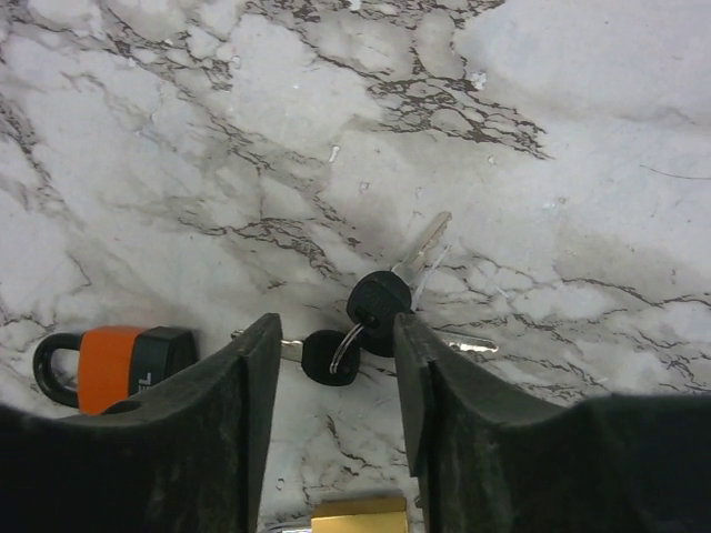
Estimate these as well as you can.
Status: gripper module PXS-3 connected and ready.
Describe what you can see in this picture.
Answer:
A bunch of black-headed keys lies near the tips of two dark gripper fingers on a marble-patterned surface, with an orange and black padlock to the left and part of a gold-coloured object at the bottom edge.
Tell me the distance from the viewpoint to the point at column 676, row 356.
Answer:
16.3 cm
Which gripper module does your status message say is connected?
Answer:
PXS-3
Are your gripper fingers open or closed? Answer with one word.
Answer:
Open
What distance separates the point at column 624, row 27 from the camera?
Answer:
15.1 cm
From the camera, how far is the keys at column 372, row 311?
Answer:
16.4 cm
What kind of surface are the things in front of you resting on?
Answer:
A white and grey marble-patterned surface
